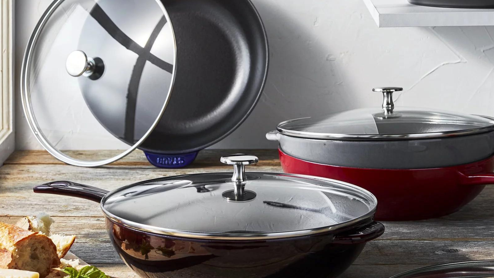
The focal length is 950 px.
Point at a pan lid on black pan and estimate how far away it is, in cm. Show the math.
Pixel: (240, 204)
Endpoints: (101, 204), (376, 204)
Span in pixels = 376 - 101 = 275 px
Physical span ≈ 26.8 cm
Distance from the camera = focal length × physical span / span in pixels = 950 × 26.8 / 275 = 92.6 cm
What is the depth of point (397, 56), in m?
1.43
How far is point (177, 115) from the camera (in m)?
1.39
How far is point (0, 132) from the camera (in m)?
1.39
